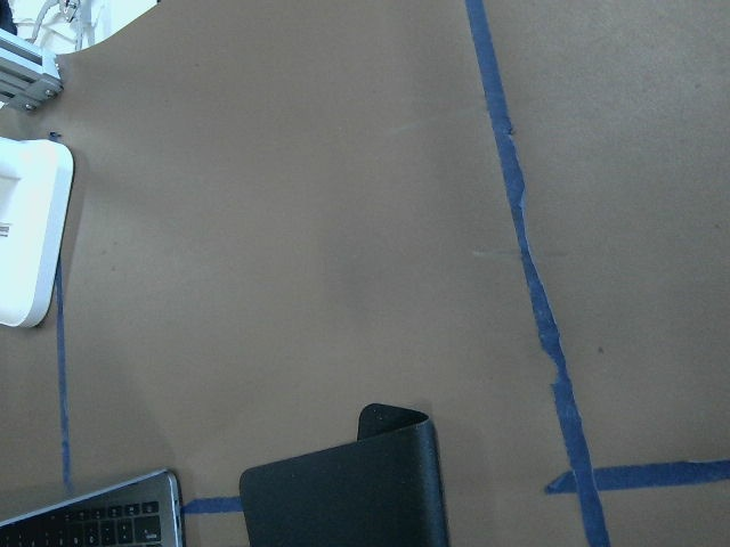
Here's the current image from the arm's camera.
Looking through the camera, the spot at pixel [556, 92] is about 275 mm away.
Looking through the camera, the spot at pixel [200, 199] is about 393 mm away.
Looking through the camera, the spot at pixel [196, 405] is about 370 mm away.
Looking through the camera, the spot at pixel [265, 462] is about 336 mm away.
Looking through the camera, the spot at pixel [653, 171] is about 249 mm away.
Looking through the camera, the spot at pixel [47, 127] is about 503 mm away.
